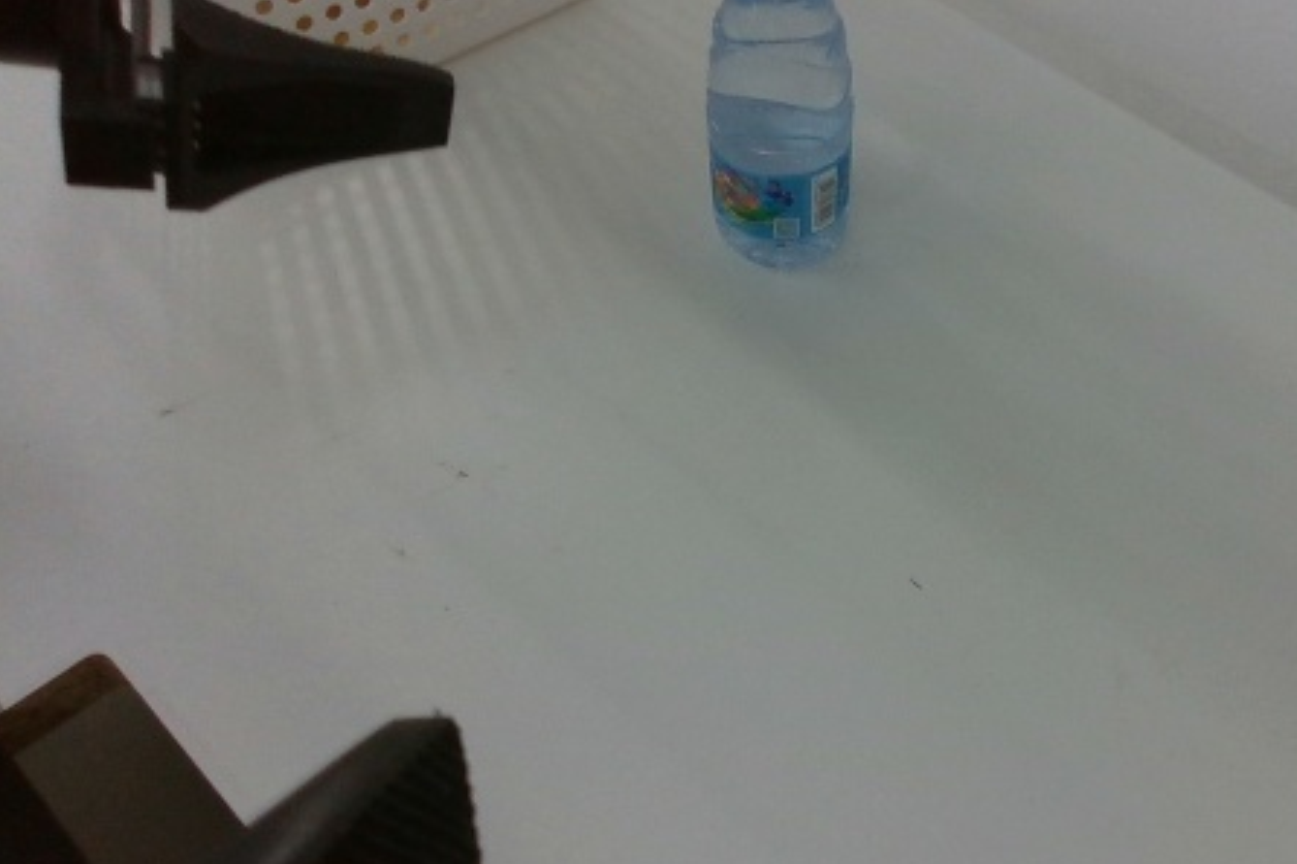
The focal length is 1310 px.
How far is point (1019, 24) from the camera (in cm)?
81.6
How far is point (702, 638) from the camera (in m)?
0.50
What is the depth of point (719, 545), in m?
0.52
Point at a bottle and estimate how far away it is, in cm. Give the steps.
Position in the image: (777, 53)
Edges: (708, 109), (850, 109)
Span in pixels = 850 - 708 = 142 px
Physical span ≈ 6.1 cm
Distance = focal length × physical span / span in pixels = 1310 × 6.1 / 142 = 56.3 cm
